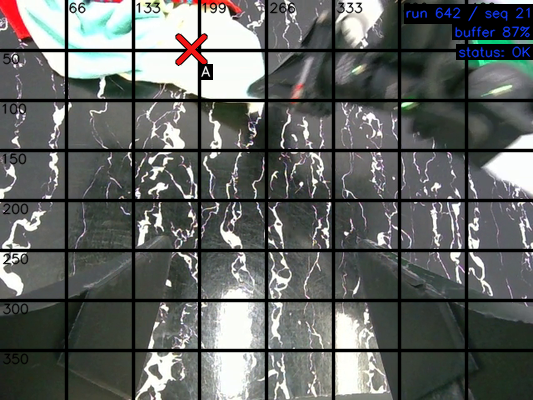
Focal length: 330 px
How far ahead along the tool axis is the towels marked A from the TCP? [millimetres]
Approx. 333 millimetres.
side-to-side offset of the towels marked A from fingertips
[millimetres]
97 millimetres left.
